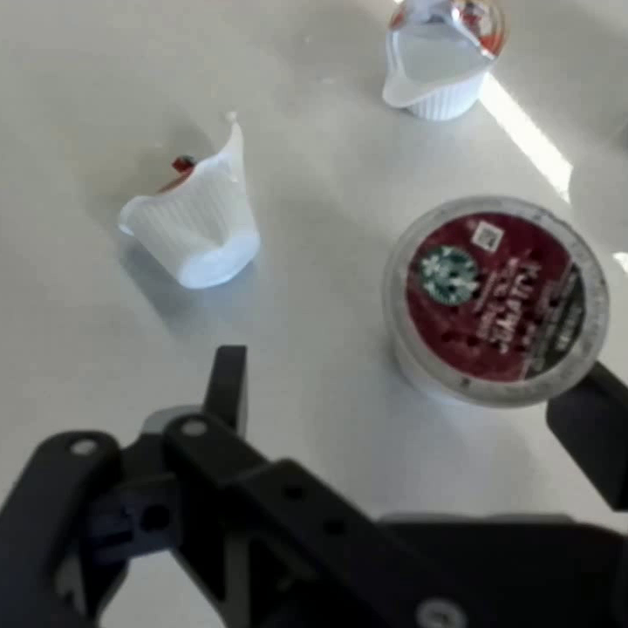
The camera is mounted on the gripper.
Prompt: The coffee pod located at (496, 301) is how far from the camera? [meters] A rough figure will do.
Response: Estimated at 0.15 meters.

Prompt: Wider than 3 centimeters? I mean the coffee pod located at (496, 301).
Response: yes

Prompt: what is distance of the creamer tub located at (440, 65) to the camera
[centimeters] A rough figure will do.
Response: Somewhere near 18 centimeters.

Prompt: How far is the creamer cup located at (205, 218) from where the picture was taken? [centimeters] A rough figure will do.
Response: That's 19 centimeters.

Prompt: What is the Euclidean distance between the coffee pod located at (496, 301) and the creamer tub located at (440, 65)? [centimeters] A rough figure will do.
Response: 8 centimeters or so.

